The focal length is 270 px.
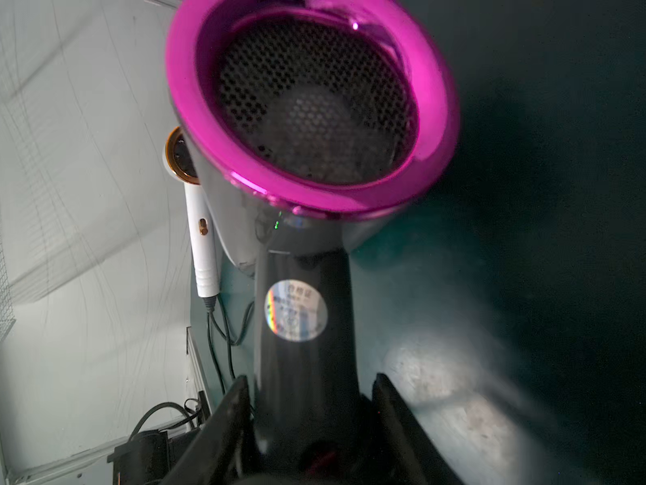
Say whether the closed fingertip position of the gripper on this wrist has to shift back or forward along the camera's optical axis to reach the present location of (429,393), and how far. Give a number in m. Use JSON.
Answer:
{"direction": "forward", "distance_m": 0.031}

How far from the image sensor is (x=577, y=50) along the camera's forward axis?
84 millimetres

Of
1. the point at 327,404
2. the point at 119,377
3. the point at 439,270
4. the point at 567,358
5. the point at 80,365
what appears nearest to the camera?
the point at 327,404

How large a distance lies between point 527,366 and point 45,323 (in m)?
0.851

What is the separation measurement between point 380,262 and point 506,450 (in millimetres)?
83

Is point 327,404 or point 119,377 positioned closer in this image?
point 327,404

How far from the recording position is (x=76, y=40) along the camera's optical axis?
475 mm

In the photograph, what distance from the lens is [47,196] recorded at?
51.5cm

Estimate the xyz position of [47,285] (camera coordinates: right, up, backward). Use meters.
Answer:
(-0.598, -0.087, -0.558)

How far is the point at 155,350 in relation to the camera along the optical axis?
0.738 meters

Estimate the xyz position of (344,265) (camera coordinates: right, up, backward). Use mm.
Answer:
(6, -6, -77)

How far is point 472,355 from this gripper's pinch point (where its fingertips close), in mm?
65

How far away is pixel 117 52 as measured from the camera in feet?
1.674

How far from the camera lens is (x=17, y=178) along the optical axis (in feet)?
1.588

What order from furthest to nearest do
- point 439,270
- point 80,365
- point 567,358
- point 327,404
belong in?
point 80,365 > point 439,270 > point 567,358 > point 327,404

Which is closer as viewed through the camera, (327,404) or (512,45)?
(327,404)

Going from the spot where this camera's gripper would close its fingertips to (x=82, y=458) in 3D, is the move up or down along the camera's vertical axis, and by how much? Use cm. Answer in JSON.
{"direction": "down", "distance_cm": 26.7}

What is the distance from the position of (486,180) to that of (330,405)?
9.1 cm

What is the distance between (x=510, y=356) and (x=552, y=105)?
3.09 inches

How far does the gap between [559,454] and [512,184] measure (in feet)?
0.267

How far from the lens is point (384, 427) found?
0.071 metres

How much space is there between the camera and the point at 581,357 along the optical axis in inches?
3.37

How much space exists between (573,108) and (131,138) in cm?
70.7

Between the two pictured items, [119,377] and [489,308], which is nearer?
[489,308]

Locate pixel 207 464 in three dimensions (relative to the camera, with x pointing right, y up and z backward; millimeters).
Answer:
(-26, -46, -61)

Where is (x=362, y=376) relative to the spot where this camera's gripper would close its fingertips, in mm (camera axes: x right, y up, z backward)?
(28, -24, -67)

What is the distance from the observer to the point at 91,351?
0.647 meters
